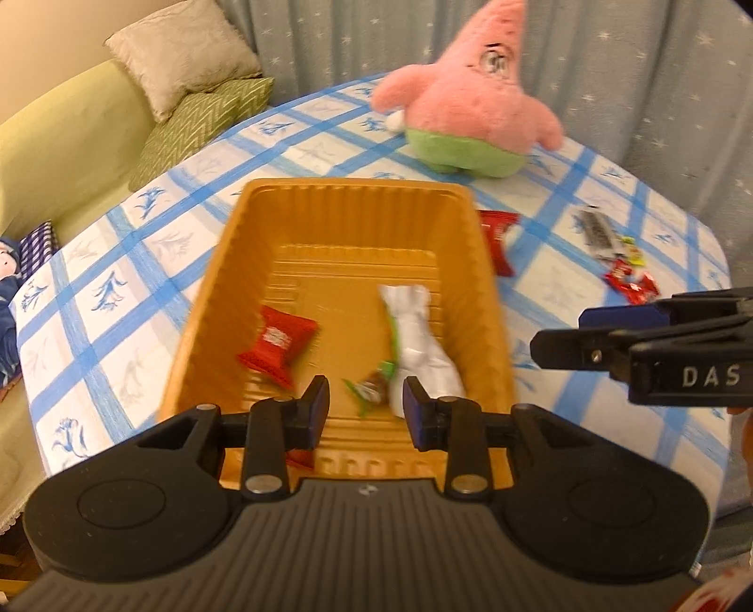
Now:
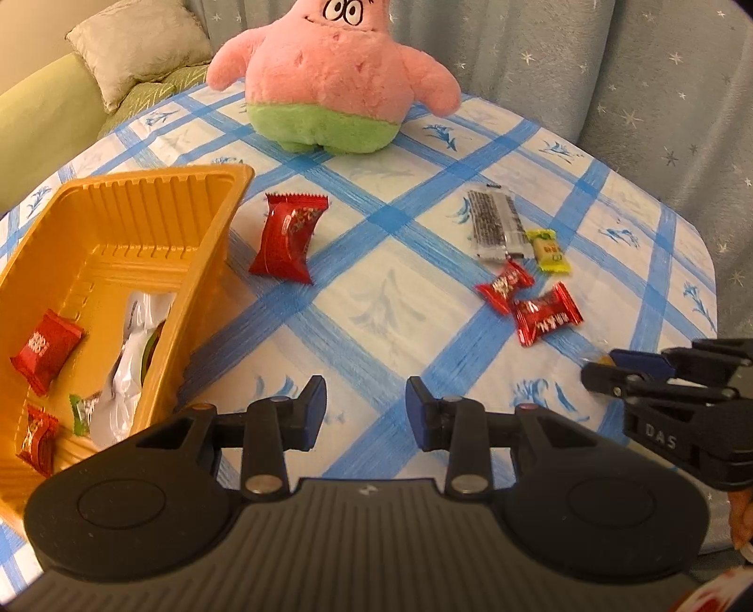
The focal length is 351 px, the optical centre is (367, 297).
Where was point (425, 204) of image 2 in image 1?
[553, 219]
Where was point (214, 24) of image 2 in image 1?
[265, 38]
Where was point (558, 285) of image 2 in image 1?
[645, 273]
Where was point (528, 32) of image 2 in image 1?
[591, 78]
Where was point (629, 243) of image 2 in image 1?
[672, 243]
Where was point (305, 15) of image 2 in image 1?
[468, 64]
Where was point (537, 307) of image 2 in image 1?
[638, 287]
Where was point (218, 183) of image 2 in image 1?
[441, 198]
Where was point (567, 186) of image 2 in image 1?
[627, 203]
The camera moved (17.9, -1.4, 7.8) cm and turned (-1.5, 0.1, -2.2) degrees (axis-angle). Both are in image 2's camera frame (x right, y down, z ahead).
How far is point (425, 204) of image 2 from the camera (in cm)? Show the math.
Match in image 1: (553, 219)
Lens distortion: too large to triangulate
Depth ~ 29.7 cm
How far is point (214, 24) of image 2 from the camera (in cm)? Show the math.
Match in image 1: (265, 38)
Lens distortion: too large to triangulate
Depth ~ 79.1 cm
